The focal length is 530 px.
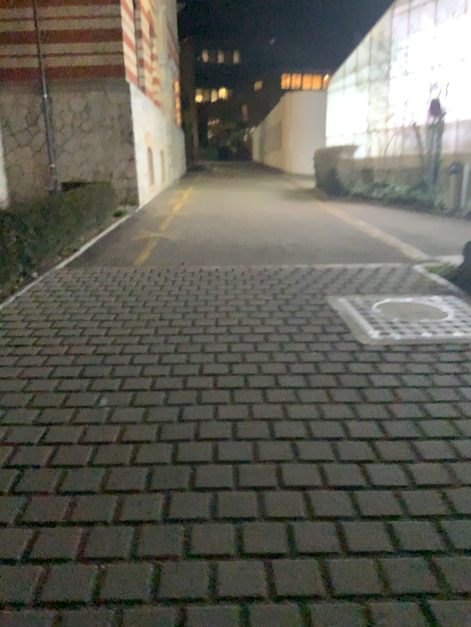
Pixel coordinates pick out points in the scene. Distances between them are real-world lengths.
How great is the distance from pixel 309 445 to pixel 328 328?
5.93ft

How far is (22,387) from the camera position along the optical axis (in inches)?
129

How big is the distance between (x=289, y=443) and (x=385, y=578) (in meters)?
0.91

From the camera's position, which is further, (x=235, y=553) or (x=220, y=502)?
(x=220, y=502)

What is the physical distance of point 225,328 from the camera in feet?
14.3

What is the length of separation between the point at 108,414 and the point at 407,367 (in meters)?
2.00

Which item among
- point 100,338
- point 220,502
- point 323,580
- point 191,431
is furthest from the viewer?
point 100,338

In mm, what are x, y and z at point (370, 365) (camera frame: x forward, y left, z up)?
(3635, -939, -404)

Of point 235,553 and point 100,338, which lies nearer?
point 235,553

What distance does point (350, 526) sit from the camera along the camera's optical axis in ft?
6.84

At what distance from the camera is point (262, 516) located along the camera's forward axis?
2143 millimetres

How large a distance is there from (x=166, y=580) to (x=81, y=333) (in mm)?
2686

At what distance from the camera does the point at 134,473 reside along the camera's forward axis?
2.42m

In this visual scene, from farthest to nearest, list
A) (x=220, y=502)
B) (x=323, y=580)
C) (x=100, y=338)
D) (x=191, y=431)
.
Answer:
(x=100, y=338), (x=191, y=431), (x=220, y=502), (x=323, y=580)

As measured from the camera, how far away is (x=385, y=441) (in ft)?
8.86

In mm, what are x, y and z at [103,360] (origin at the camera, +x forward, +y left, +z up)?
(3693, 922, -376)

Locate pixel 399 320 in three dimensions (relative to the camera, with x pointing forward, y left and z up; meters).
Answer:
(4.52, -1.42, -0.12)

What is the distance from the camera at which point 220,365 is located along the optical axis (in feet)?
11.9

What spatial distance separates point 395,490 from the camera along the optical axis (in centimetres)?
231

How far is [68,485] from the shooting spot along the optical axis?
2.33m

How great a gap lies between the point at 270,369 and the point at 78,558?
1891mm

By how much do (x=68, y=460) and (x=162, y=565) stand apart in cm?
85
